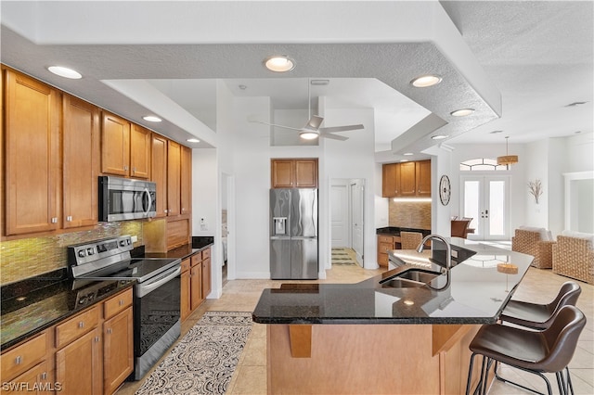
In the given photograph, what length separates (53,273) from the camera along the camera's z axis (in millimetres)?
2219

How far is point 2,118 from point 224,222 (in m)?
3.43

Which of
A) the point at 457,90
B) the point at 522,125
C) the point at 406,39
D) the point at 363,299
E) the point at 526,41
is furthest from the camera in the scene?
the point at 522,125

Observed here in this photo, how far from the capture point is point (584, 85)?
380 centimetres

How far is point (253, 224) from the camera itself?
5.38m

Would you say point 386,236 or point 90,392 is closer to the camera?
point 90,392

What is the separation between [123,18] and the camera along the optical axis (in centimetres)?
139

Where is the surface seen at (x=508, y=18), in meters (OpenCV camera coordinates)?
(1.54, -1.31, 2.07)

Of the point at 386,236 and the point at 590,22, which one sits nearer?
the point at 590,22

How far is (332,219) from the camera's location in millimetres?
8766

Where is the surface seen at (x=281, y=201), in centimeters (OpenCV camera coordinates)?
(-28, 8, 525)

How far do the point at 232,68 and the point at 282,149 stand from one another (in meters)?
3.69

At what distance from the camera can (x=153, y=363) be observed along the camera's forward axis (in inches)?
100

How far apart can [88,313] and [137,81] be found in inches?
67.4

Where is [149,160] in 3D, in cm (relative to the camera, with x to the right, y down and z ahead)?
(-161, -40, 311)

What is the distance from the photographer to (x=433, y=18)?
1396 mm

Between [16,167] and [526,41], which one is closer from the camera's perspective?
[16,167]

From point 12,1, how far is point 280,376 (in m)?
2.31

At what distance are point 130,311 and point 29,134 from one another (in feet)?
4.72

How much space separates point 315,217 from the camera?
525 centimetres

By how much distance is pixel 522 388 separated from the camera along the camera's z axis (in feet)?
7.36

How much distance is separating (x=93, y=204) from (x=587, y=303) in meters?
6.32

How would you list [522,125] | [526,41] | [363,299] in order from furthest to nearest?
[522,125] → [526,41] → [363,299]
